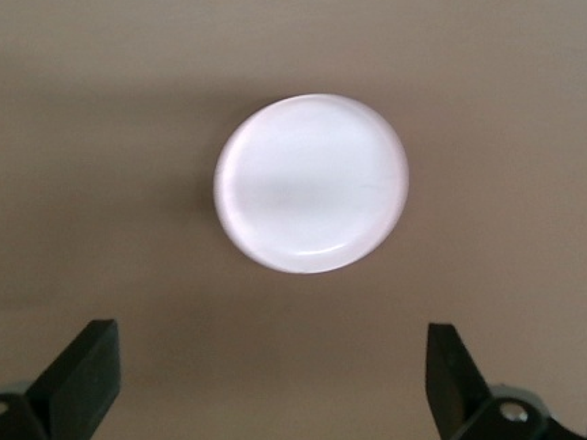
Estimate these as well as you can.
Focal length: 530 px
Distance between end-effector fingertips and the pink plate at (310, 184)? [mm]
372
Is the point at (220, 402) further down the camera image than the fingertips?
yes
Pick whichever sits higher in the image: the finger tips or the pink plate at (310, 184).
the pink plate at (310, 184)
